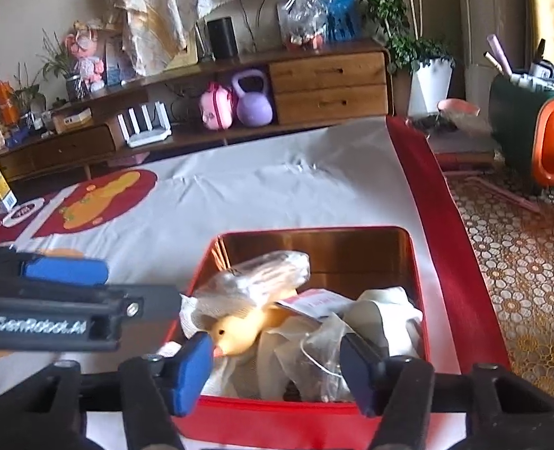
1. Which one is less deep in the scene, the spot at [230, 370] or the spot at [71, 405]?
the spot at [71, 405]
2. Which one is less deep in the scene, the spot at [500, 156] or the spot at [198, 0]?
the spot at [500, 156]
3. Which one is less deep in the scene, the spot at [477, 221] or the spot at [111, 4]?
the spot at [477, 221]
